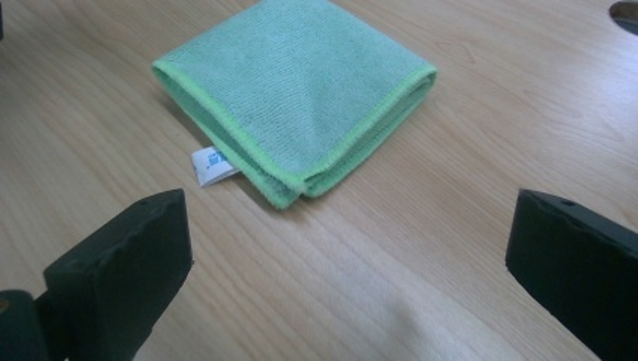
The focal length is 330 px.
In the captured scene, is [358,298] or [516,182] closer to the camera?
[358,298]

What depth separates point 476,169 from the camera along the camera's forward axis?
185mm

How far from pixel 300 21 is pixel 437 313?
0.185m

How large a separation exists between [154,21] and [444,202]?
9.89 inches

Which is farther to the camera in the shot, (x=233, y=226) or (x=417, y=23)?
(x=417, y=23)

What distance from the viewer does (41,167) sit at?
0.612ft

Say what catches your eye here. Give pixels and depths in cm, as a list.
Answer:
- cloth (297,94): 18.5 cm

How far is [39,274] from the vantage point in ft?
0.513

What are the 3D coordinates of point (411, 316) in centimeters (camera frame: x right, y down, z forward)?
(4.2, 6.1, 14.6)

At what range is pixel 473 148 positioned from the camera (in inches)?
7.54

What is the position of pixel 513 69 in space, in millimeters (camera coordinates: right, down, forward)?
(135, -76, 224)

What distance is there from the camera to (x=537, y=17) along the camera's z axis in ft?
0.831

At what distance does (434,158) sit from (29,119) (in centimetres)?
25.1

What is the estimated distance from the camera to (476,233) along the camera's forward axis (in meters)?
0.165

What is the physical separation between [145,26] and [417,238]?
25.2 cm

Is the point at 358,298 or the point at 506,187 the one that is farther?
the point at 506,187

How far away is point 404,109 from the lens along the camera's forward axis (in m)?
0.194

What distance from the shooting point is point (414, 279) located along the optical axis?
0.506ft
